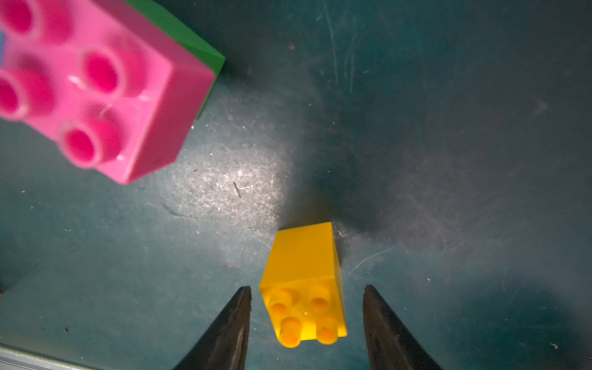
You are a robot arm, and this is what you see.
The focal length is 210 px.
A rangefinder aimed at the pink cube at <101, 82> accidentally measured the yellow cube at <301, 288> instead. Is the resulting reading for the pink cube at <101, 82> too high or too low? Too high.
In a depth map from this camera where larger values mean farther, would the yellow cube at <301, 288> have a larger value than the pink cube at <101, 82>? Yes.
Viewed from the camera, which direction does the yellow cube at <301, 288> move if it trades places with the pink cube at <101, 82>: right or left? Left.
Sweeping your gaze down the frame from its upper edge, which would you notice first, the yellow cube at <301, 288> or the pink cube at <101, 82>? The pink cube.
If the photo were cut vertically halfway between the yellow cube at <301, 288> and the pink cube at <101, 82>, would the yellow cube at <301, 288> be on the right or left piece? Right.
